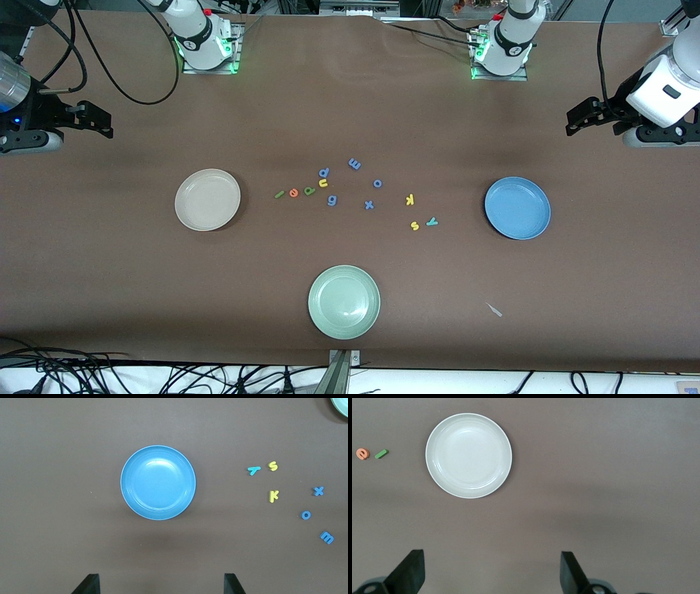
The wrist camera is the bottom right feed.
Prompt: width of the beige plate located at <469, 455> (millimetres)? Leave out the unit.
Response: 201

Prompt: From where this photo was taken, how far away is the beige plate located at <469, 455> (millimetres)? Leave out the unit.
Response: 553

